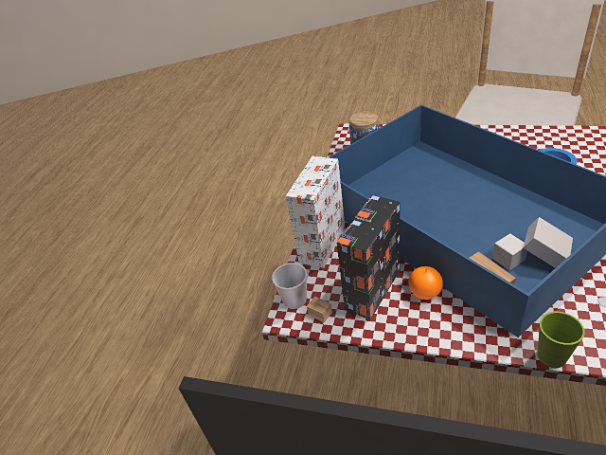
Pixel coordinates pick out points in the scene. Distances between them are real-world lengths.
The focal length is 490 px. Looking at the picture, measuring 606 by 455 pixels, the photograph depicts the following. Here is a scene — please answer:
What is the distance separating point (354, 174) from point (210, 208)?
136.1 cm

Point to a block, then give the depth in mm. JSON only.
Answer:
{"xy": [509, 251], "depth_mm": 1029}

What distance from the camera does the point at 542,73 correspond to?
2.055m

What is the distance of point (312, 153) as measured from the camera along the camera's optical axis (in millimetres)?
2823

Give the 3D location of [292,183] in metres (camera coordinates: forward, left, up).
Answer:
(2.628, 0.058, 0.235)

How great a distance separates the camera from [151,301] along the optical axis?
83.26 inches

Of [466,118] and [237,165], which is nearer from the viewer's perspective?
[466,118]

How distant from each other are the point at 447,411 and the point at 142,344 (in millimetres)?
1167

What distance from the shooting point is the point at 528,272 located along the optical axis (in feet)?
3.418

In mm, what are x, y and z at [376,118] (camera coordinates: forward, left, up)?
(1328, -198, 293)

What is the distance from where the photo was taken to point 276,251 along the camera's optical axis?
2.247m

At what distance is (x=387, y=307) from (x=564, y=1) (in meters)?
1.541

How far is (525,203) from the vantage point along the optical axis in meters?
1.205

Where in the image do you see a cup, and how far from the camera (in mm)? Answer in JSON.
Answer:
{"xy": [560, 332], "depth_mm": 882}

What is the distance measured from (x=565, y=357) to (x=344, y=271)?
0.412 meters

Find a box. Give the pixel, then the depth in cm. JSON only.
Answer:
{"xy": [316, 210], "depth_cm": 103.0}

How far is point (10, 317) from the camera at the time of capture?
7.085 feet

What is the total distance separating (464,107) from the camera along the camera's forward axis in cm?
208.4

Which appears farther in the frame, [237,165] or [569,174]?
[237,165]

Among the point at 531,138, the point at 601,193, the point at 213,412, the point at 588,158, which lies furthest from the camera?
the point at 531,138
